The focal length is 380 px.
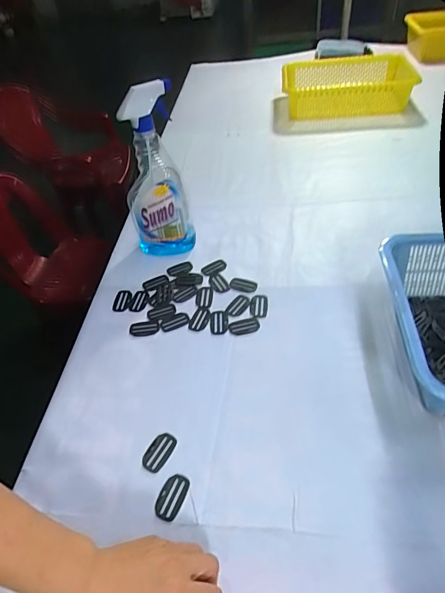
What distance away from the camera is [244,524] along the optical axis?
1.288 feet

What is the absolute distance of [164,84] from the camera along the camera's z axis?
1.869 feet

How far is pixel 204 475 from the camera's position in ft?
1.416

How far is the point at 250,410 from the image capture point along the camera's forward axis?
0.486 m

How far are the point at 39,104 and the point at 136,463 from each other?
1788 millimetres

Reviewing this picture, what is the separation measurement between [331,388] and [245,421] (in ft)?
0.392

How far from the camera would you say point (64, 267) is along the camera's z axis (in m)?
1.345

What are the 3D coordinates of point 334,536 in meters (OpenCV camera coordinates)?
(0.110, 0.237, 0.374)

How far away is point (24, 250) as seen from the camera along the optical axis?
132.6cm

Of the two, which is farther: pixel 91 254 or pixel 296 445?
pixel 91 254

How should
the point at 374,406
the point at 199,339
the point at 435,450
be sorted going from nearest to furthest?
the point at 435,450
the point at 374,406
the point at 199,339

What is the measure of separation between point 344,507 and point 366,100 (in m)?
1.129

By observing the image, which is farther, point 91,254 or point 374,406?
point 91,254

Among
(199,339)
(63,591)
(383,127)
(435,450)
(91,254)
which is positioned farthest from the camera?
(91,254)

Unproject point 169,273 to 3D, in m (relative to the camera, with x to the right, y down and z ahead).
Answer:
(-0.094, -0.040, 0.677)

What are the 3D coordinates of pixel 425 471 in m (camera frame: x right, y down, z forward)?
(0.219, 0.189, 0.410)

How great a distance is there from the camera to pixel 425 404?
44.9 cm

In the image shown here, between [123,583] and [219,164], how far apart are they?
0.824 metres

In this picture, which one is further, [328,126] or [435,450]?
[328,126]

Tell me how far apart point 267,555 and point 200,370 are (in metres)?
0.234

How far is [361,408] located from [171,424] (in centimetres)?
23.7

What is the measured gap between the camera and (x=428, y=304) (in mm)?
562

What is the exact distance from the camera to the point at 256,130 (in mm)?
1116
